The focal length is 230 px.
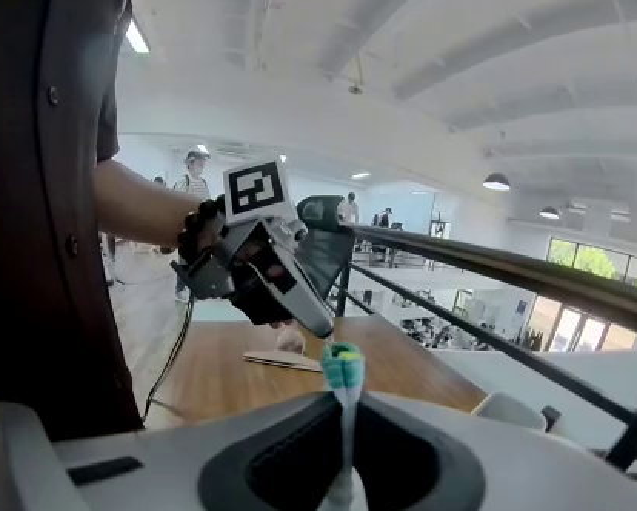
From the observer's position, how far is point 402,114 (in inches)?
167.68

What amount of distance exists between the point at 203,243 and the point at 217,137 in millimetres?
4522

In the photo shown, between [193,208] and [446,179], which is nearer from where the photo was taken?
[193,208]

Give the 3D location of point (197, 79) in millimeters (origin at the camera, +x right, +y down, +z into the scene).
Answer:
(-2164, -3077, 3369)

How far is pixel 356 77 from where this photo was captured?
3.57 metres

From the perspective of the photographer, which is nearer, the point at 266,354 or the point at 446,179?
the point at 266,354

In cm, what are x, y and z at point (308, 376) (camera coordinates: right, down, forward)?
(-2.4, 23.7, 42.2)

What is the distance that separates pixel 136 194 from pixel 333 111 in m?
4.76

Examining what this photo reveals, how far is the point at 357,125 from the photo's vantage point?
4.29 m

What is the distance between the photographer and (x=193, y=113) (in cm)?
360.8

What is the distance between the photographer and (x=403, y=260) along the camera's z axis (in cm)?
570.5

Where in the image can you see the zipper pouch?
(336, 510)

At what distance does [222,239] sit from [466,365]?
7.320 feet

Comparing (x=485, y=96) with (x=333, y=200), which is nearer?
(x=333, y=200)

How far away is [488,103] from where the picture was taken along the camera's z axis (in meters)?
3.23

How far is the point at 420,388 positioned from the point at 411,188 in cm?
591.8

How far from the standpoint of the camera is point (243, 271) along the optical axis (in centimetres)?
25.3

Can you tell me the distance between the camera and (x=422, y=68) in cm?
301.6
